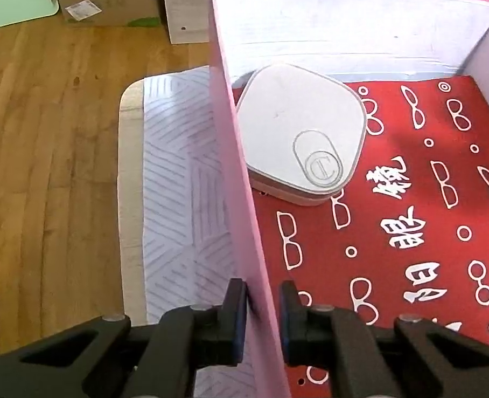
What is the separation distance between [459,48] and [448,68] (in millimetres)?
21

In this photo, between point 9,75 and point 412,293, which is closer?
point 412,293

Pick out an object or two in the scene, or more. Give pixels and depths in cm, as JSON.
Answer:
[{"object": "white rounded-square case", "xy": [299, 133], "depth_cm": 22.1}, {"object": "patterned tablecloth", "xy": [181, 197], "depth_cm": 24.2}]

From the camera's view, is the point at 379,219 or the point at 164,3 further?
the point at 164,3

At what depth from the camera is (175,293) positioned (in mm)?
218

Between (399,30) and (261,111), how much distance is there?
10.9 centimetres

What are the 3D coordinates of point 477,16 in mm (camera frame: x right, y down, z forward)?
(160, -126, 223)

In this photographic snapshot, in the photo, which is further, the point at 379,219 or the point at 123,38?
the point at 123,38

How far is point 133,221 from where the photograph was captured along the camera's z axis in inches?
9.50

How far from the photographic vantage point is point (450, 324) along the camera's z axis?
0.644ft

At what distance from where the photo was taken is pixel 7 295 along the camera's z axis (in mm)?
895

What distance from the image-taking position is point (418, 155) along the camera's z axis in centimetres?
24.1

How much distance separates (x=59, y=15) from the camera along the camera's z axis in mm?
1303

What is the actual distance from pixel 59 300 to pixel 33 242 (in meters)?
0.177

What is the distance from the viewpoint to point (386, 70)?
0.265 metres

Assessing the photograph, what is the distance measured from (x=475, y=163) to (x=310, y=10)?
5.81 inches

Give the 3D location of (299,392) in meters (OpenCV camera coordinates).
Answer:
(0.027, 0.099, 0.187)

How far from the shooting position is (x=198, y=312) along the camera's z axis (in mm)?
104
